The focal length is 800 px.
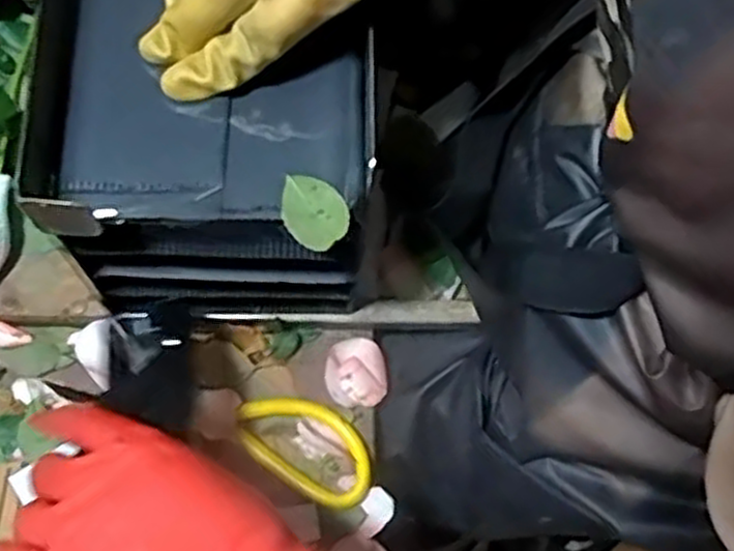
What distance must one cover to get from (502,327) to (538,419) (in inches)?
2.21

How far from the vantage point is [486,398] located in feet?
1.609

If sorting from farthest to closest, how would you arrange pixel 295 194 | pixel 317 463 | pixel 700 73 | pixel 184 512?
1. pixel 317 463
2. pixel 295 194
3. pixel 184 512
4. pixel 700 73

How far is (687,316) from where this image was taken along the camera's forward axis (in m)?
0.295

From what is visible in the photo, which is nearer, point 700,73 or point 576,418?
point 700,73

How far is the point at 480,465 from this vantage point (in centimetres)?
48.6

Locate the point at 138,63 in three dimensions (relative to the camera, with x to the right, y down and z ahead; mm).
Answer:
(-114, -104, 411)

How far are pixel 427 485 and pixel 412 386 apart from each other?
0.065 metres

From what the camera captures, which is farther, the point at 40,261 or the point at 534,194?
the point at 40,261

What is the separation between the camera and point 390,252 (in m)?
0.516

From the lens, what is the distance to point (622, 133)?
0.766ft

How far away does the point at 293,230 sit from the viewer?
0.371 metres

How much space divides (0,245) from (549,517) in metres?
0.380

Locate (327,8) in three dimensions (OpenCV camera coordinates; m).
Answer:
(-0.017, -0.115, 0.362)

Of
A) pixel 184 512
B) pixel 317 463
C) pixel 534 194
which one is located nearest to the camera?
pixel 184 512

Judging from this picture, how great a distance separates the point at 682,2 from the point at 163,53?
10.48 inches

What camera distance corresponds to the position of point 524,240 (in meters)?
0.421

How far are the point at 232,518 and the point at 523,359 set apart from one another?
183 mm

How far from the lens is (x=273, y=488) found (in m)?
0.476

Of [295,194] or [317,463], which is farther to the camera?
[317,463]

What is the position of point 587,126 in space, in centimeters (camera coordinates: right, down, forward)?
(10.6, -7.0, 38.9)

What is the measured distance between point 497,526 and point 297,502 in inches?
5.36

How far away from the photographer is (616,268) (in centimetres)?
36.7
